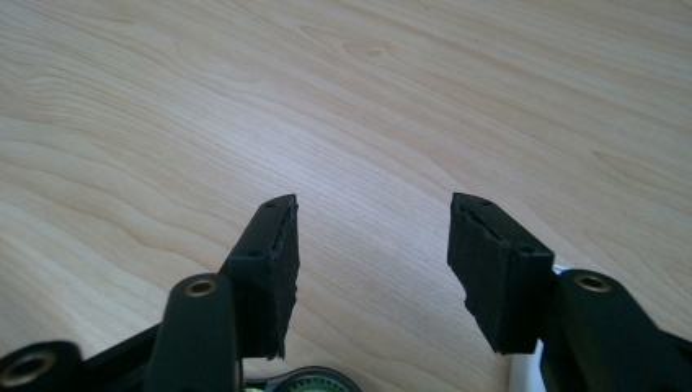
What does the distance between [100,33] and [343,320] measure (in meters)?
0.28

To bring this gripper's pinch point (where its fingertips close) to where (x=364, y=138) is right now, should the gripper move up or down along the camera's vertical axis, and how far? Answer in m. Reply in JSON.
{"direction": "up", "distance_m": 0.042}

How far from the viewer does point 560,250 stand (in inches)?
7.39

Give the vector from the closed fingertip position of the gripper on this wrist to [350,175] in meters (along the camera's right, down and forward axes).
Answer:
(-0.006, -0.018, 0.097)

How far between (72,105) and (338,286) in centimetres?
21.4

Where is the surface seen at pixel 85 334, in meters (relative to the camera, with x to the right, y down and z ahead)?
(-0.125, 0.066, 0.169)

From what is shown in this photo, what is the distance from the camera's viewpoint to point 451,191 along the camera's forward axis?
20.4 cm

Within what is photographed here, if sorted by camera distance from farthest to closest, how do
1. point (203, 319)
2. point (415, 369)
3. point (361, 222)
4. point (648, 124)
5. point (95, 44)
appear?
point (95, 44)
point (648, 124)
point (361, 222)
point (415, 369)
point (203, 319)

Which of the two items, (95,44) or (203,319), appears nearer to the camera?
(203,319)

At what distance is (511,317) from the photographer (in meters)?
0.07

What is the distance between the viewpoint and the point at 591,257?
0.610 feet

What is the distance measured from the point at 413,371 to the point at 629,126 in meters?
0.20

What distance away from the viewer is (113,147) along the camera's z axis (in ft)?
0.72

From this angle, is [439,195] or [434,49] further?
[434,49]

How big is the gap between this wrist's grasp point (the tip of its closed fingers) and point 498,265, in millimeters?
45

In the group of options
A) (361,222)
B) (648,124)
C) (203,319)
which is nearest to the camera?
(203,319)

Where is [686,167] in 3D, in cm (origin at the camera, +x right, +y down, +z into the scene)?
(20.4, -1.7, 21.1)

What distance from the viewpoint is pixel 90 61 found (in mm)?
253

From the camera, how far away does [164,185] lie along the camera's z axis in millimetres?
206

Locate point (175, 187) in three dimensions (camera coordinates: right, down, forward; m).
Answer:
(-0.099, -0.005, 0.206)

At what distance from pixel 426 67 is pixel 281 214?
7.81 inches

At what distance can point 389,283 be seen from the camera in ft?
0.59

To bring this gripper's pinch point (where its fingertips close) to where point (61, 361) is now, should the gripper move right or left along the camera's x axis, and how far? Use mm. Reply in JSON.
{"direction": "left", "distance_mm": 52}

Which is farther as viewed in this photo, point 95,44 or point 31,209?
point 95,44

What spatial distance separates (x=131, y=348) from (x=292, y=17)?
10.54 inches

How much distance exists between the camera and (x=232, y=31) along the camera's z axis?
266mm

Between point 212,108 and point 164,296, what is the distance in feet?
0.40
